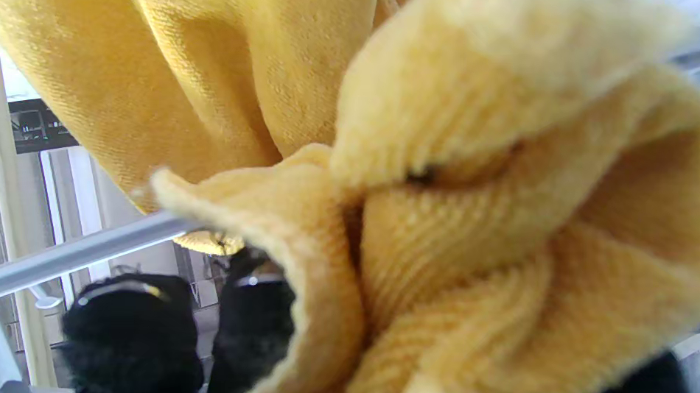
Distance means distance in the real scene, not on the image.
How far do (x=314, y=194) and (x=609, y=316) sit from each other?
0.041 metres

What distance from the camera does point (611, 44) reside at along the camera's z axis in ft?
0.145

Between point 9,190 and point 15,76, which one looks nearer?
point 9,190

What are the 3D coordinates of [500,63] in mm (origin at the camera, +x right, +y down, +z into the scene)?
(16, -14, 45)

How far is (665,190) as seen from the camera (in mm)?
53

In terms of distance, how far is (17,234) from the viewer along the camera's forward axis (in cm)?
26.9

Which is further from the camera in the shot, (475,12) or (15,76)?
(15,76)

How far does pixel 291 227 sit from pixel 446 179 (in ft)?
0.071

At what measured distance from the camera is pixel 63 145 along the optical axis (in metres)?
0.481

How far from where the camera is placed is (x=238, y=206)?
0.198 ft

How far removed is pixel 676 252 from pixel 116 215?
0.545 m

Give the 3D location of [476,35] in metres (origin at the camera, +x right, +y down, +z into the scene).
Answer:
(0.014, -0.017, 0.046)

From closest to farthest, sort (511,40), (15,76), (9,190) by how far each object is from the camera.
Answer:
(511,40) < (9,190) < (15,76)

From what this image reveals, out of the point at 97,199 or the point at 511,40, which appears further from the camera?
the point at 97,199

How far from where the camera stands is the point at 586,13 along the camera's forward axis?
43 millimetres

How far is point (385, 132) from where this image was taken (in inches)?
2.05

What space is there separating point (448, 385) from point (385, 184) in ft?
0.086

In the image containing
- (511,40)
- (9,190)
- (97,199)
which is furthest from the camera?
(97,199)

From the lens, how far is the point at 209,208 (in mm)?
62

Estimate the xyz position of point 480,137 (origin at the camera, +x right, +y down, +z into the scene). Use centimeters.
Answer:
(1.5, -0.7, 4.8)

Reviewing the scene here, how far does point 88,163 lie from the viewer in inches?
19.20
